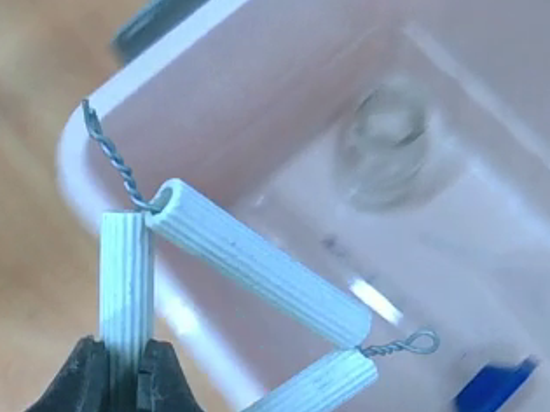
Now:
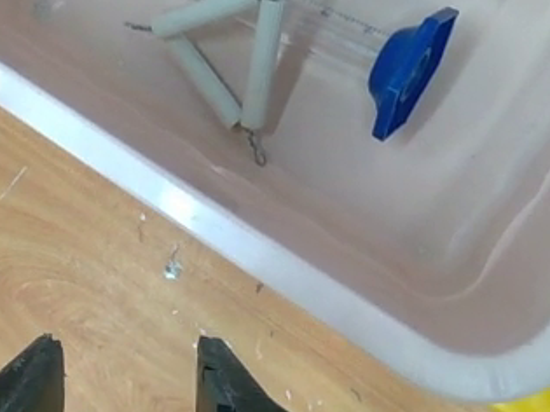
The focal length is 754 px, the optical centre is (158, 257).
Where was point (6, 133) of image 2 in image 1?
hidden
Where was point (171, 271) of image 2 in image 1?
out of view
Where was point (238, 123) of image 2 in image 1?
hidden
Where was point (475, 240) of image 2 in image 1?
out of view
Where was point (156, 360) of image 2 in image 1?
out of view
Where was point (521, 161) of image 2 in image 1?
out of view
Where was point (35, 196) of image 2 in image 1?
hidden
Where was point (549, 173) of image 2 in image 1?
out of view
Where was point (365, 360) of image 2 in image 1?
out of view
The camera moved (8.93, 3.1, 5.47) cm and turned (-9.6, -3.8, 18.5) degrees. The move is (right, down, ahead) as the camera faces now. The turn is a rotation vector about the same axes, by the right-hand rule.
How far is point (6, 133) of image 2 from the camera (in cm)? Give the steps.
In image 1: hidden, so can't triangulate
Depth by eye: about 38.3 cm
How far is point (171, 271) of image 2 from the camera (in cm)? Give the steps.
In image 1: out of view, so can't triangulate
Depth by eye: about 35.9 cm
